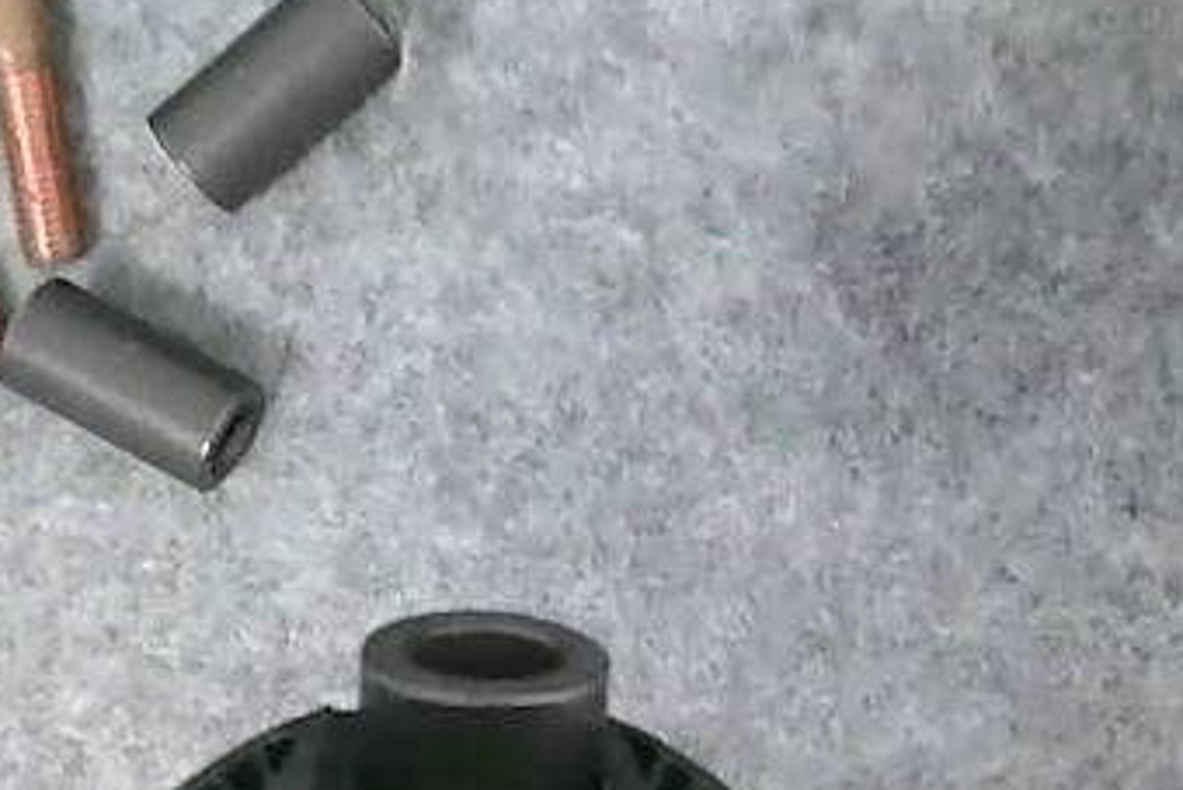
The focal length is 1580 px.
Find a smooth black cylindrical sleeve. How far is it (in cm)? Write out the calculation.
Pixel: (290, 81)
Endpoints: (184, 173), (372, 8)
Span in pixels = √((372 − 184)² + (173 − 8)²) = 250 px
Actual span ≈ 3.4 cm
Distance from the camera = focal length × actual span ÷ span in pixels = 1580 × 3.4 ÷ 250 = 21.5 cm
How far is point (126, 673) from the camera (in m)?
0.236
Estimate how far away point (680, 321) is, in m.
0.225
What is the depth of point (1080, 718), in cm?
22.1
